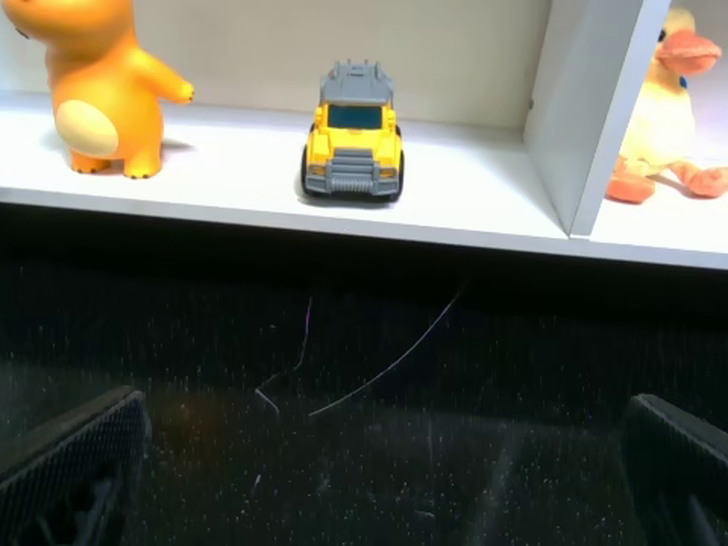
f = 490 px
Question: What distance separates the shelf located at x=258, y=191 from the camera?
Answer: 320 millimeters

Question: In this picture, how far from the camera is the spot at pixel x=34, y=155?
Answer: 357 millimeters

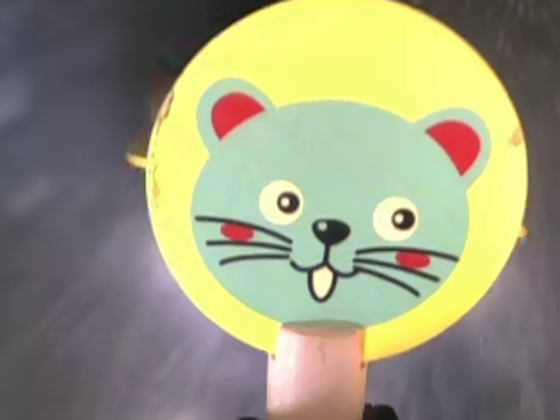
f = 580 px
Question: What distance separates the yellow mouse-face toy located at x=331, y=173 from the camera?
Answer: 81 millimeters

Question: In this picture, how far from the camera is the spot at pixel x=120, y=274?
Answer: 155 millimeters

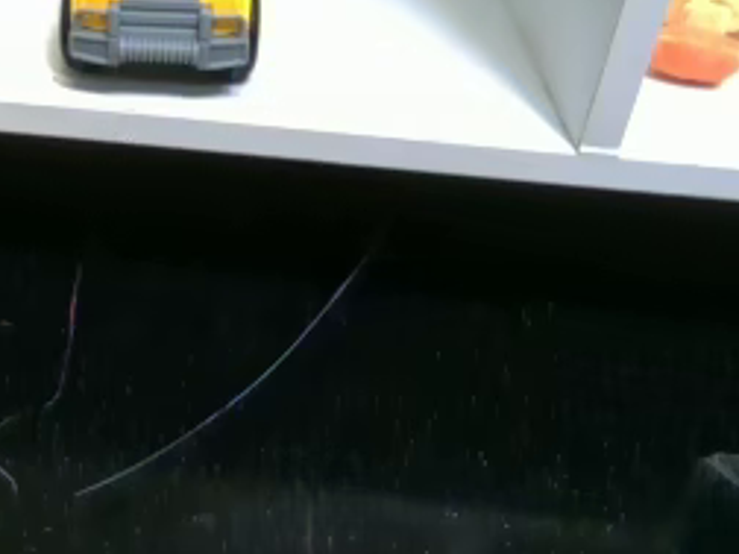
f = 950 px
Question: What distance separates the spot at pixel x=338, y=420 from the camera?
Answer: 329 millimeters

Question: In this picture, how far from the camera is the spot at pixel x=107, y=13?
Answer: 275 millimeters

